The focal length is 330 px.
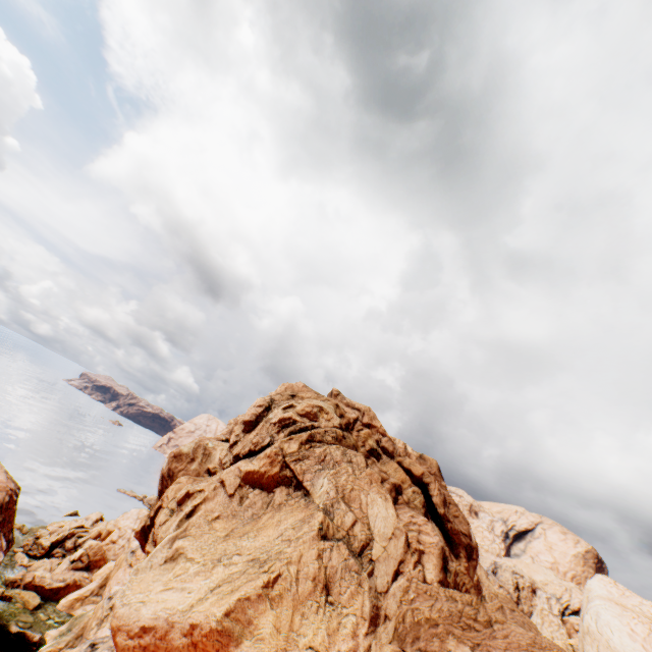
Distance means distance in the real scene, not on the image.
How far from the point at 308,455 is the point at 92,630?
91.7ft

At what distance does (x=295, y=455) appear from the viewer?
31000mm

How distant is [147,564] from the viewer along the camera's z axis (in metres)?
23.8

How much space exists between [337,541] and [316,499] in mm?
3783

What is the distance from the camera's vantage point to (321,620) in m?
22.0

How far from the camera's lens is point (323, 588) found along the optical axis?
23.3 metres

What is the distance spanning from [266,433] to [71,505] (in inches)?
2599

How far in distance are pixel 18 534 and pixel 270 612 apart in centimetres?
5602

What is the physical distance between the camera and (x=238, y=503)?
28469mm

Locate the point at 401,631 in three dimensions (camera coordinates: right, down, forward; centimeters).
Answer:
(552, 2218, 2370)

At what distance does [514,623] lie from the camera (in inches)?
915

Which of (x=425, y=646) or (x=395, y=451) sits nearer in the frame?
(x=425, y=646)

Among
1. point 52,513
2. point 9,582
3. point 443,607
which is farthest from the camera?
point 52,513

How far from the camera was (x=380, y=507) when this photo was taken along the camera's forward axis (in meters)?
30.0

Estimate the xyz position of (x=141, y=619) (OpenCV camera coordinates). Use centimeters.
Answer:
(-1149, 1826, 2025)

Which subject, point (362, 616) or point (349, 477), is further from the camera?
point (349, 477)

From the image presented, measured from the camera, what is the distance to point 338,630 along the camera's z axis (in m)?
22.0

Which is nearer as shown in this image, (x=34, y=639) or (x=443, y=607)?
(x=443, y=607)

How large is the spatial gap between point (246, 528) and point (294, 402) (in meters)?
12.4

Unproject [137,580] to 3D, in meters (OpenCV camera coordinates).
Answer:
(-13.23, 17.80, 22.83)

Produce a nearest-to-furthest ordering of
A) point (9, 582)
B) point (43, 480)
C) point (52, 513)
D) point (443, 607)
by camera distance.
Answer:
point (443, 607) → point (9, 582) → point (52, 513) → point (43, 480)

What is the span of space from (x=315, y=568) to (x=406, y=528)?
11.3m

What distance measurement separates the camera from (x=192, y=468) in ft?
143
